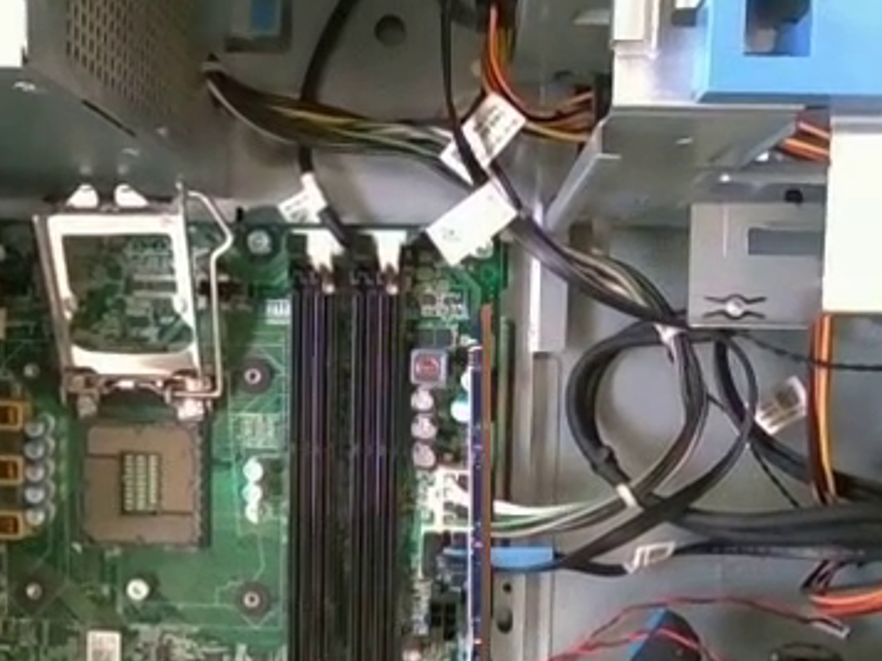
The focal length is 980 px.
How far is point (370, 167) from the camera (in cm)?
32.5
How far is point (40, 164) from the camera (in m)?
0.27
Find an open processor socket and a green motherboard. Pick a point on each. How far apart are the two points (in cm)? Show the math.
Open processor socket: at (142, 464), depth ≈ 32.7 cm
Green motherboard: at (142, 587), depth ≈ 32.9 cm
Offset in the image plane ≈ 4.2 cm
Depth offset = 32.9 - 32.7 = 0.2 cm
Straight-line distance = √(offset in the image plane² + depth offset²) = √(4.2² + 0.2²) = 4.2 cm
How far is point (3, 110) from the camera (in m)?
0.21
